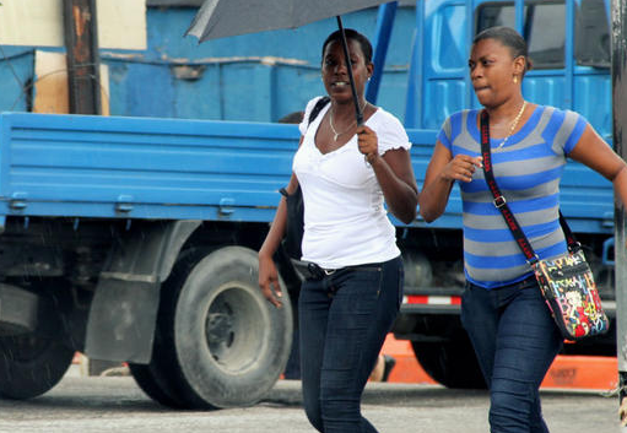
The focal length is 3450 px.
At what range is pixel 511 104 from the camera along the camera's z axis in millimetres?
11012

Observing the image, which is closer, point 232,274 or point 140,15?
point 232,274

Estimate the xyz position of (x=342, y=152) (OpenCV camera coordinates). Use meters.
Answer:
(0.10, -0.21, 11.24)

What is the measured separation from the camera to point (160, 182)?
19.7 metres

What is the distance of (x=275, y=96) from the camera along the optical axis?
3988cm

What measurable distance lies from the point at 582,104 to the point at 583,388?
2456mm

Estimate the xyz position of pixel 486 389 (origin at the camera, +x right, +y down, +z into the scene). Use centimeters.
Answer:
(128, 128, 2560)

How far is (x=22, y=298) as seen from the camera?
19913 millimetres

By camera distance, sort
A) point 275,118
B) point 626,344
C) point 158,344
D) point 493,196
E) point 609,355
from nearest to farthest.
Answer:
point 493,196 → point 626,344 → point 158,344 → point 609,355 → point 275,118

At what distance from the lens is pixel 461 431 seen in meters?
18.8

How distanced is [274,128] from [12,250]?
181 cm

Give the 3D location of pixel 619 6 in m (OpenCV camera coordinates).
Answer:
(1.31, -0.90, 14.80)

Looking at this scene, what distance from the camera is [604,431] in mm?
18912

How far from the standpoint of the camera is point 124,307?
790 inches

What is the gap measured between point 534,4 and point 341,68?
1185 centimetres

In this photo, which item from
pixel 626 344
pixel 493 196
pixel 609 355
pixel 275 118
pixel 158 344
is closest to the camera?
pixel 493 196

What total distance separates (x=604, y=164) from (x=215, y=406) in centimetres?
990

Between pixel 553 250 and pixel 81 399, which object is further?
pixel 81 399

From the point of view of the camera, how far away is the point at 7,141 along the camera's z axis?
18588 mm

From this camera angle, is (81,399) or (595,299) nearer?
(595,299)

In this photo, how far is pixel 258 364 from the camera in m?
21.1

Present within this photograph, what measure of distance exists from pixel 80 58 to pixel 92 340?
5.75m

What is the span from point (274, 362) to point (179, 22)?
19894mm
